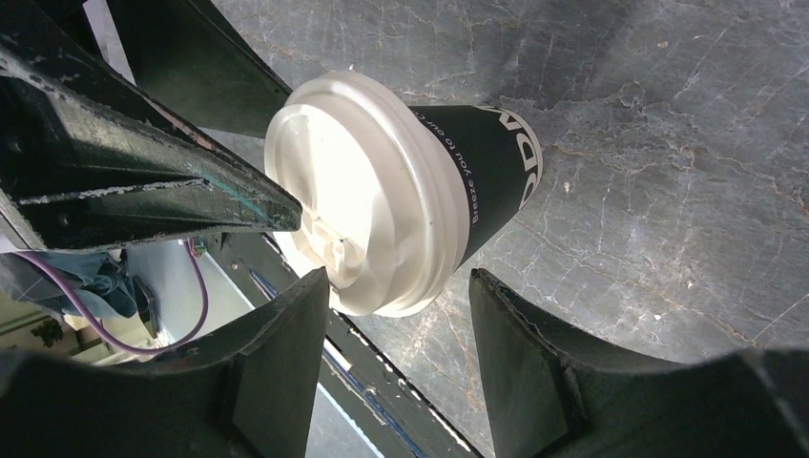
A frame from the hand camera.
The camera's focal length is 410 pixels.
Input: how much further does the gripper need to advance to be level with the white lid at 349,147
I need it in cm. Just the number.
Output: 2
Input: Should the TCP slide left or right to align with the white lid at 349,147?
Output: left
